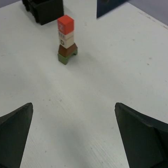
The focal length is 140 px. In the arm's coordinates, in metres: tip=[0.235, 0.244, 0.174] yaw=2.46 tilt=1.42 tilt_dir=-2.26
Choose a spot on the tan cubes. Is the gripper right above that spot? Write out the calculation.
Tan cubes: at (67, 39)
Where the gripper would land: (75, 137)
Gap right in the image ≈ -0.020 m
Gap up in the image ≈ 0.225 m
Image right, in the arm's axes = (cos(yaw), sin(yaw)) = (cos(2.46), sin(2.46)) = (-0.777, 0.630)
Image up, in the arm's axes = (-sin(yaw), cos(yaw)) = (-0.630, -0.777)
Move = gap right · image right + gap up · image up = -0.020 · (-0.777, 0.630) + 0.225 · (-0.630, -0.777) = (-0.126, -0.187) m
New position = tip + move = (0.235, 0.244) + (-0.126, -0.187) = (0.109, 0.057) m
Distance to move = √((-0.126)² + (-0.187)²) = 0.225 m
Lined up (within 0.02 m)? 0.225 ≥ 0.02, so no
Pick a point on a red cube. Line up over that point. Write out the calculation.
Red cube: at (65, 24)
Where the gripper would land: (75, 137)
Gap right in the image ≈ -0.023 m
Gap up in the image ≈ 0.225 m
Image right, in the arm's axes = (cos(yaw), sin(yaw)) = (cos(2.46), sin(2.46)) = (-0.777, 0.630)
Image up, in the arm's axes = (-sin(yaw), cos(yaw)) = (-0.630, -0.777)
Move = gap right · image right + gap up · image up = -0.023 · (-0.777, 0.630) + 0.225 · (-0.630, -0.777) = (-0.124, -0.189) m
New position = tip + move = (0.235, 0.244) + (-0.124, -0.189) = (0.111, 0.055) m
Distance to move = √((-0.124)² + (-0.189)²) = 0.226 m
Already lined up (within 0.02 m)? 0.226 ≥ 0.02, so no
